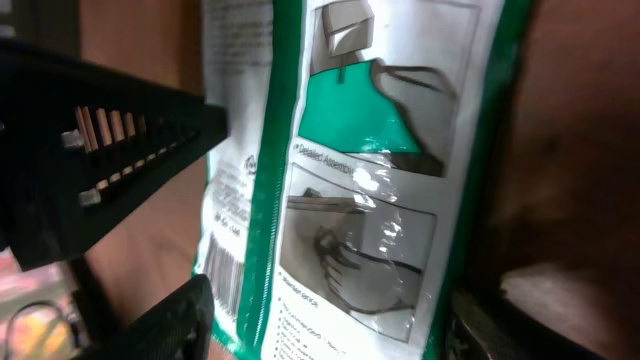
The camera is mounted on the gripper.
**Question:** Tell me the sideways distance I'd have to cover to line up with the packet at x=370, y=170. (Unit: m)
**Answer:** right 0.016

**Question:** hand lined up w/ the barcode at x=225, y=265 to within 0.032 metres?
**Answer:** no

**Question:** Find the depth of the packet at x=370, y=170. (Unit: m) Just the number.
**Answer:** 0.097

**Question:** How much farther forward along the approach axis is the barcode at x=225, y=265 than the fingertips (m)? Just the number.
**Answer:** 0.052

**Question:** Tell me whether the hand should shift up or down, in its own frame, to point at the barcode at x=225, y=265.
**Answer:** down

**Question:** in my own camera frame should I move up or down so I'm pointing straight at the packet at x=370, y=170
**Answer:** up

